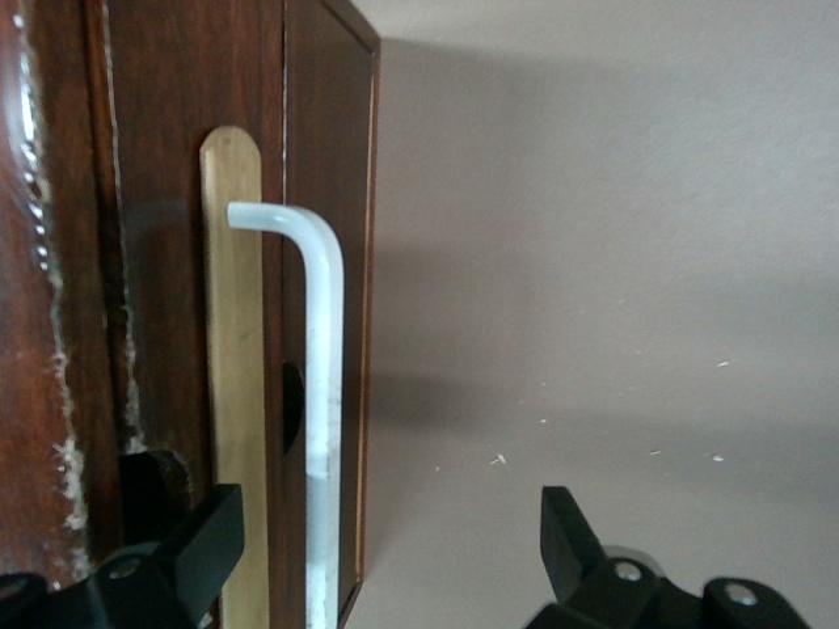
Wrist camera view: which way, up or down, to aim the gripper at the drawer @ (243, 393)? up
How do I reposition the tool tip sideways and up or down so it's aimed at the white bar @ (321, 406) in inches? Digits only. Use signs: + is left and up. +0.7, +1.5
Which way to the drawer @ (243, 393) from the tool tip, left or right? left
